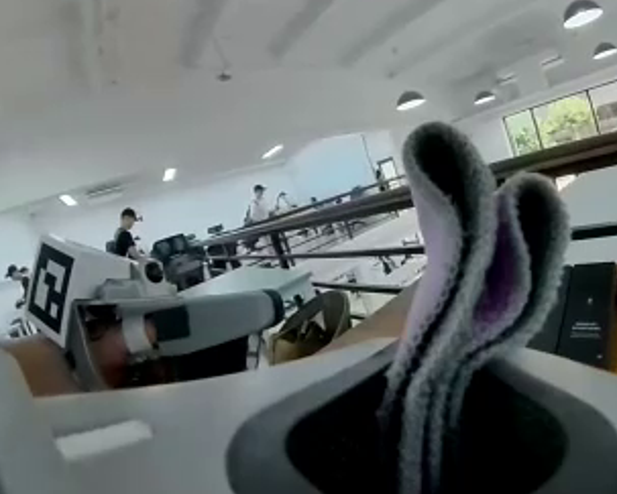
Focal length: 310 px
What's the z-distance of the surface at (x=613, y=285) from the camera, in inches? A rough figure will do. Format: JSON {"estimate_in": 14}
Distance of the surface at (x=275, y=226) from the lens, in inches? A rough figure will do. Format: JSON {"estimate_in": 94}
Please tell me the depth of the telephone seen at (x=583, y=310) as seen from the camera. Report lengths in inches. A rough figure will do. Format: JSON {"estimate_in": 15}
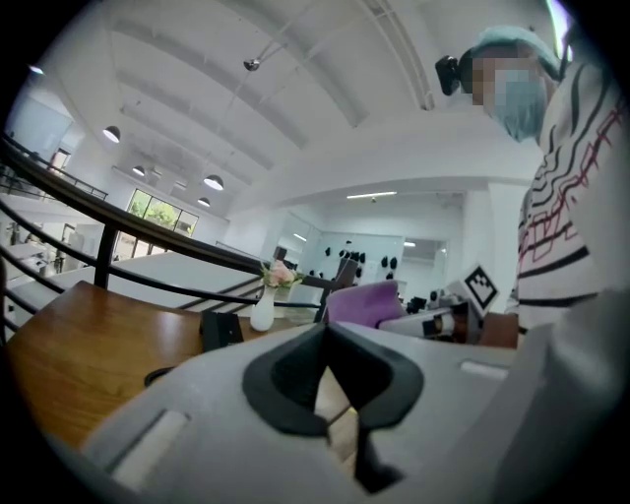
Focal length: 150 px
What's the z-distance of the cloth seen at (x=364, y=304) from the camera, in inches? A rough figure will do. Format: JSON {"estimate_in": 8}
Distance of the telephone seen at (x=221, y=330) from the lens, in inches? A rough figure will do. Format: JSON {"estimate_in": 18}
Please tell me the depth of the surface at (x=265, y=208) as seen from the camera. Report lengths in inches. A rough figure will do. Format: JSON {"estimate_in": 136}
